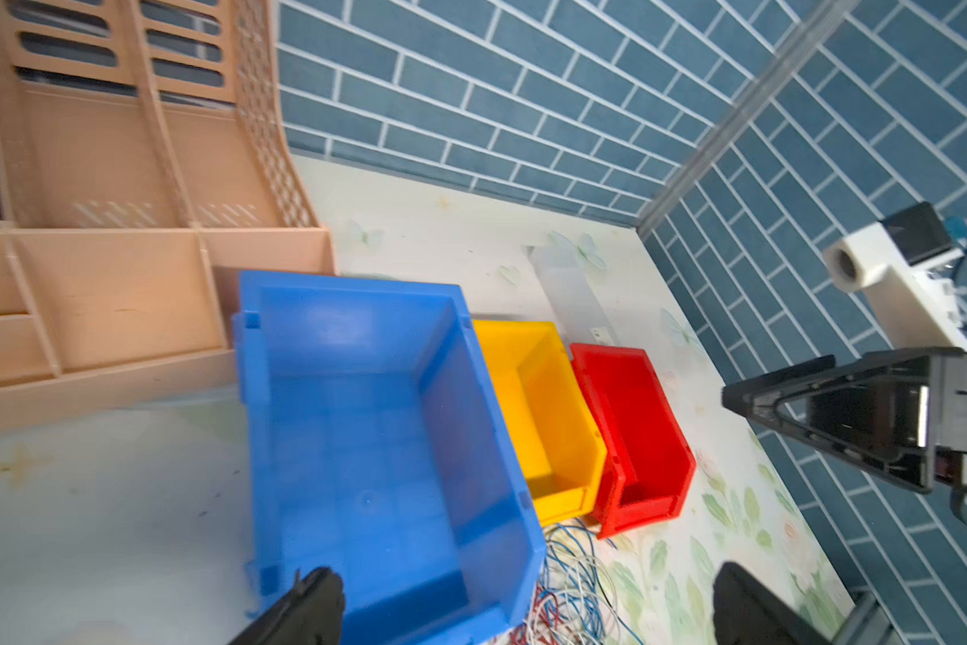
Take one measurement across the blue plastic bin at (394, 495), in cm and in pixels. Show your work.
Real size ≈ 14.8 cm
Edges: (252, 478), (514, 454)
Size in the image = √((514 − 252)² + (478 − 454)²) = 263 px
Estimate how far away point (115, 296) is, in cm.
26.0
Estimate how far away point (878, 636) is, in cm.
54.4
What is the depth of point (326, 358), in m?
0.32
